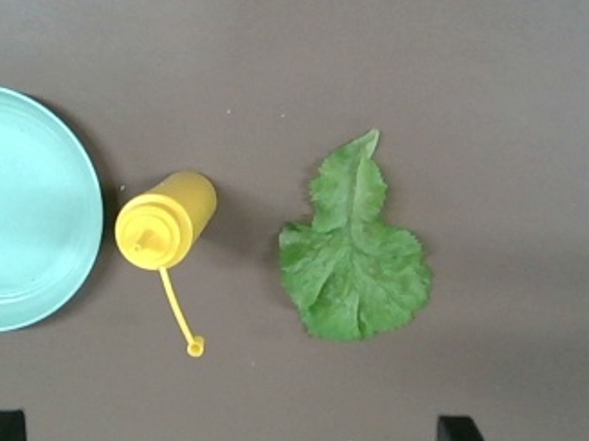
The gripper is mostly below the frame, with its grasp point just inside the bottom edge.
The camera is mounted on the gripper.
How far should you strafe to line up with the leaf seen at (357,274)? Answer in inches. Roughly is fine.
right 3in
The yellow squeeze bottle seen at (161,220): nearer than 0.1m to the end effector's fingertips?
no
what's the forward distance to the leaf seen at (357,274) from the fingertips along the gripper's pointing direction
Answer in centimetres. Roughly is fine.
39cm
